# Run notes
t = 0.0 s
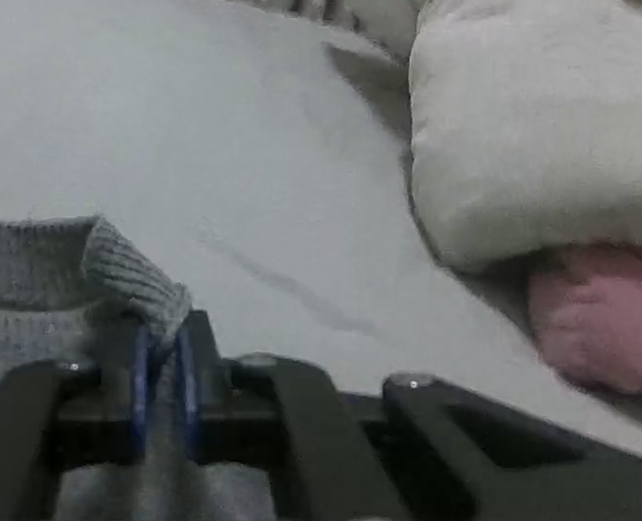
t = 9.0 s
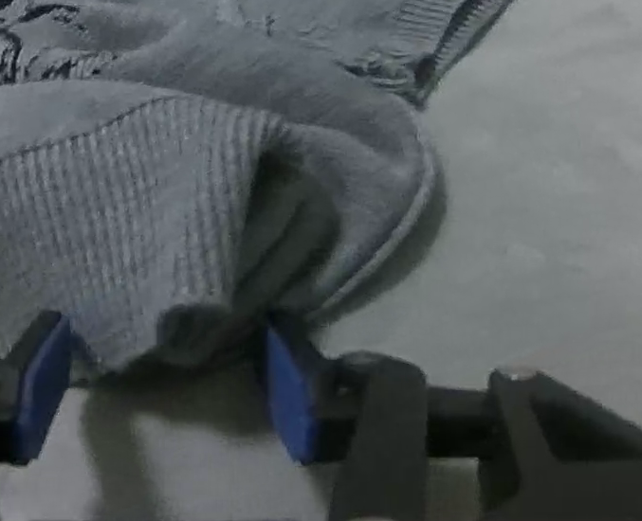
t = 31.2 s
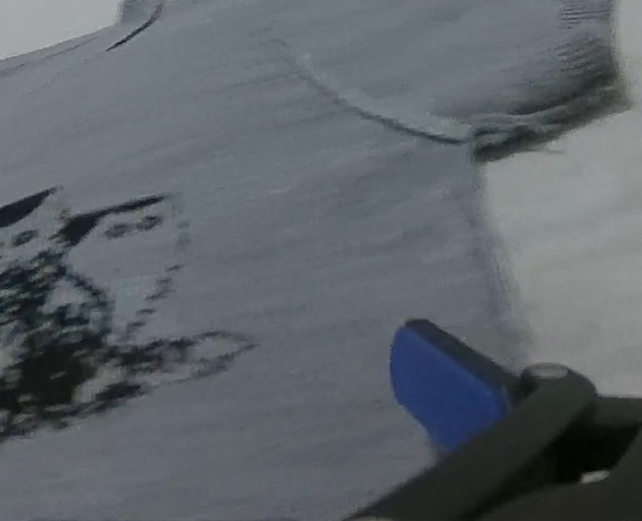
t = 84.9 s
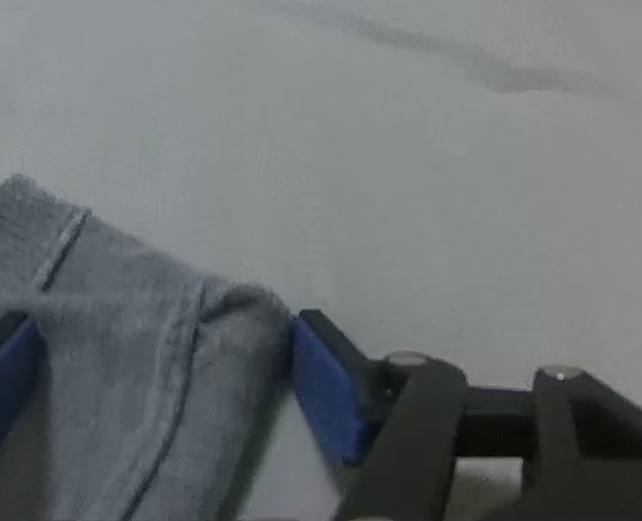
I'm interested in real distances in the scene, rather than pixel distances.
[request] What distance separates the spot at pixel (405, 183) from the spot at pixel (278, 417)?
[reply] about 3.7 inches
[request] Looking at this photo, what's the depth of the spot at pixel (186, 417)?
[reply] about 5.0 inches
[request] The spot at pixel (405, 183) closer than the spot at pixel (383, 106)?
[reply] yes
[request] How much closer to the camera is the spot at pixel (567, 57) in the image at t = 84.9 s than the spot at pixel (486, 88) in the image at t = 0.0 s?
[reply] 9.6 inches
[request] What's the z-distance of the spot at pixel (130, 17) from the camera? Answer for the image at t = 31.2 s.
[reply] about 16.5 inches
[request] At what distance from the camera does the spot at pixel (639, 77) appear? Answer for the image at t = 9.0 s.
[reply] about 7.8 inches
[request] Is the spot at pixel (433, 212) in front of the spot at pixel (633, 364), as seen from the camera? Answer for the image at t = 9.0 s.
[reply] no
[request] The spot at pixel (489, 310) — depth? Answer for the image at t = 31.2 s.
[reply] about 7.9 inches
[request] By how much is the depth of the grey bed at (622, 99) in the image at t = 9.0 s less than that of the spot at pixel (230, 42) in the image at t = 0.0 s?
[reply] 28.4 inches
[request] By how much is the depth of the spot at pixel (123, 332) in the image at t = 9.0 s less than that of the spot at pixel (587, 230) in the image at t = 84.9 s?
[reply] 1.9 inches
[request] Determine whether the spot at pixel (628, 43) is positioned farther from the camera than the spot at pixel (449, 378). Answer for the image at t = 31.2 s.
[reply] yes
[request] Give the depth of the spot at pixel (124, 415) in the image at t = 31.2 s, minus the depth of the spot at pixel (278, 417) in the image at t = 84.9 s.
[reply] 2.7 inches
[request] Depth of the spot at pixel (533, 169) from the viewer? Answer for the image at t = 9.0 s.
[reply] about 7.4 inches
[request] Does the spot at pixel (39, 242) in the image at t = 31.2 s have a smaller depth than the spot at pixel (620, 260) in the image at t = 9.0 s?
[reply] no
